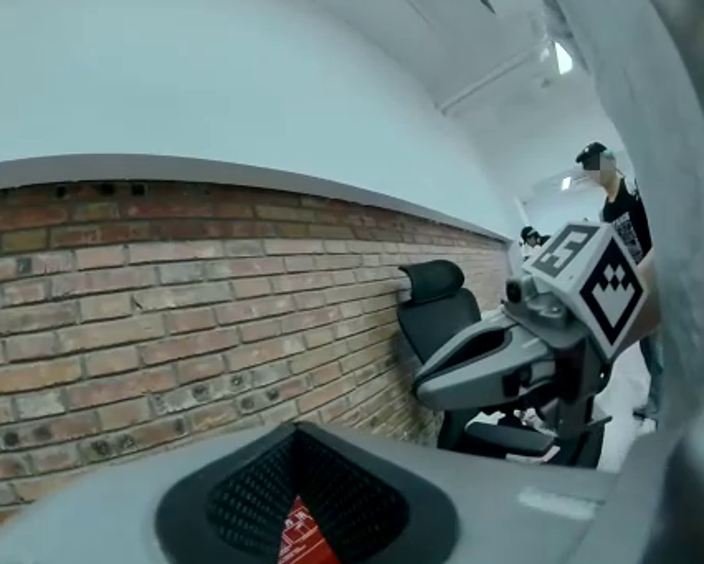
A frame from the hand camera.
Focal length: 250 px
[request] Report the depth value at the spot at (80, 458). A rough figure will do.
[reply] 23 cm
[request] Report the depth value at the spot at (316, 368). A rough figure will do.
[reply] 72 cm
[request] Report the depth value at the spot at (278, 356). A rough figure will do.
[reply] 64 cm
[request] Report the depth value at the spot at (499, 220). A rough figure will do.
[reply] 288 cm
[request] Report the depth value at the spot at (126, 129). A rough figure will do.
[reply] 34 cm
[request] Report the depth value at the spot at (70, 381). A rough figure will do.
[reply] 26 cm
